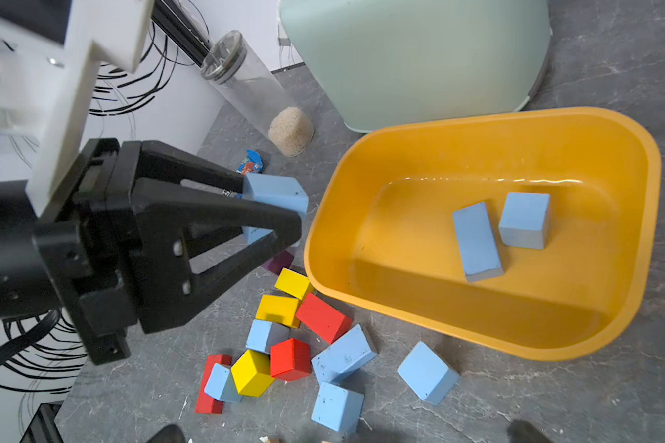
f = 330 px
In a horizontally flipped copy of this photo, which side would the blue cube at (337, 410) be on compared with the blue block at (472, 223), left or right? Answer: right
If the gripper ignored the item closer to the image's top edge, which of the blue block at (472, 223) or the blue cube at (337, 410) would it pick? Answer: the blue cube
